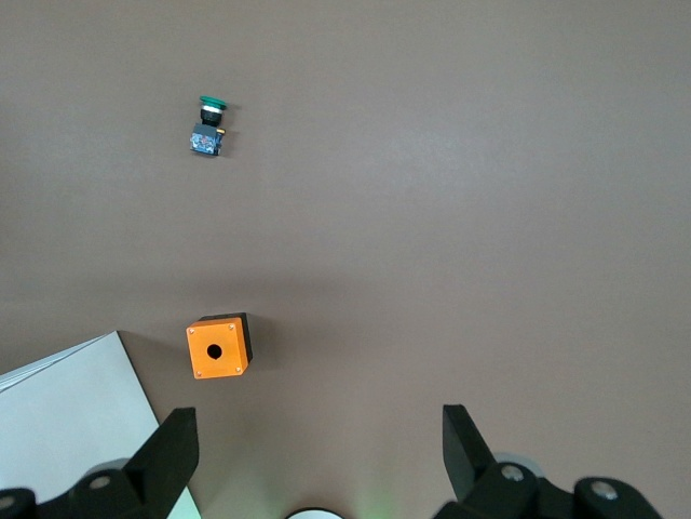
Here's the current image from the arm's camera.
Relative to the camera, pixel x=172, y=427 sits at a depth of 132 mm.
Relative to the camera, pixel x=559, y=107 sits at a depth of 595 mm.
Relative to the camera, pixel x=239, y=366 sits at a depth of 594 mm.
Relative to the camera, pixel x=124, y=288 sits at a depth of 649 mm.
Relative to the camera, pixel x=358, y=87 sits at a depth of 599 mm.
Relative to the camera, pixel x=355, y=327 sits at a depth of 648 mm.
